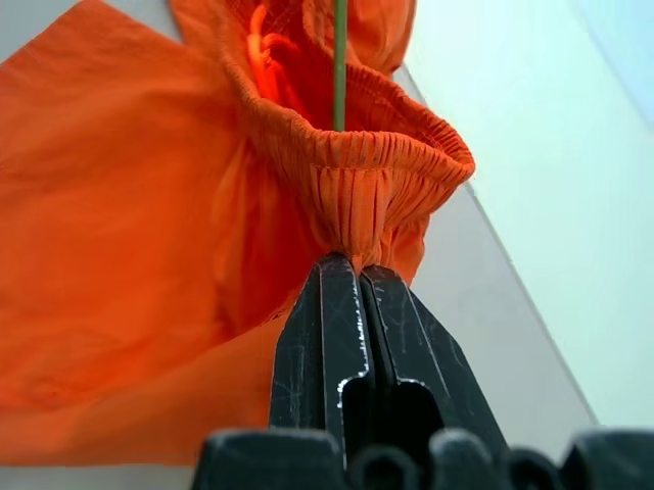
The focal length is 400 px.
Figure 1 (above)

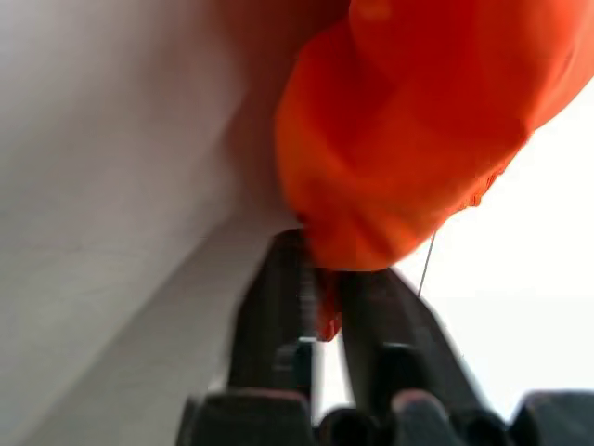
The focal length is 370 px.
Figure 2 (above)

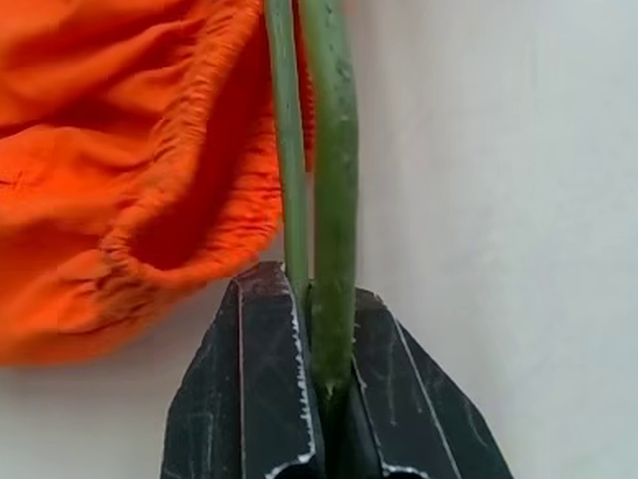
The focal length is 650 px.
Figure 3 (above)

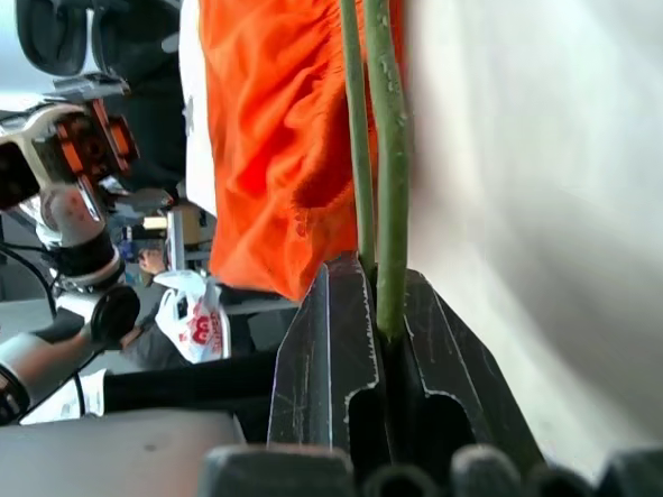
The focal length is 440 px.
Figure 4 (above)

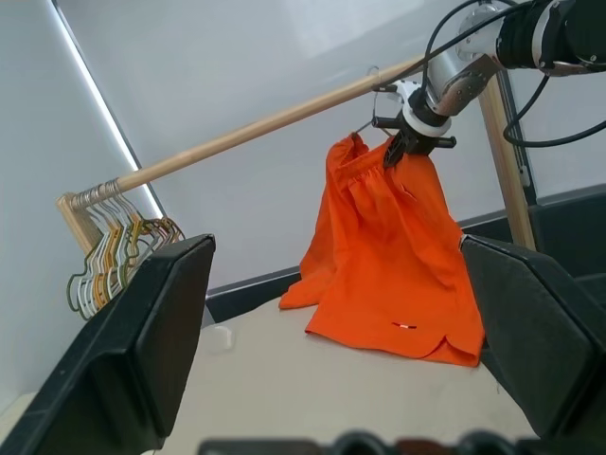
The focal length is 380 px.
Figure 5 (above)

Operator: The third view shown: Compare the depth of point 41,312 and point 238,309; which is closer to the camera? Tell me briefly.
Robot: Looks like point 238,309.
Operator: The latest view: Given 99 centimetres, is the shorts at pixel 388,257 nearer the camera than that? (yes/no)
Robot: yes
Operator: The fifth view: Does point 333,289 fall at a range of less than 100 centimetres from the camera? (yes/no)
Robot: yes
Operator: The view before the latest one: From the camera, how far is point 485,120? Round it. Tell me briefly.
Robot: Roughly 13 centimetres from the viewpoint.
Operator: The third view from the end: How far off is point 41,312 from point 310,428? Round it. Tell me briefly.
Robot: Around 8 centimetres.
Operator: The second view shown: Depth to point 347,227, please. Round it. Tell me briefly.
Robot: Maybe 6 centimetres.
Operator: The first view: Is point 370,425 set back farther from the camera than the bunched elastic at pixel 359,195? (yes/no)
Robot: no
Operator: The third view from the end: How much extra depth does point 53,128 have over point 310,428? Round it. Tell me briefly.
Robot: I'd say 9 centimetres.
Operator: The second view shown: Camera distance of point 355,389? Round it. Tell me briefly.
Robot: Somewhere near 7 centimetres.
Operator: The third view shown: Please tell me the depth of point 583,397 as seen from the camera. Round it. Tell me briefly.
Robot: Roughly 14 centimetres.
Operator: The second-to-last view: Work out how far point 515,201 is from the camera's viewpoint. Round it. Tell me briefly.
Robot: Estimated at 12 centimetres.
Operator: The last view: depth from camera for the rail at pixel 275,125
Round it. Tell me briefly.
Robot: Its depth is about 68 centimetres.
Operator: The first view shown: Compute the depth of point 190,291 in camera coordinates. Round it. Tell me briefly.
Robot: About 20 centimetres from the camera.
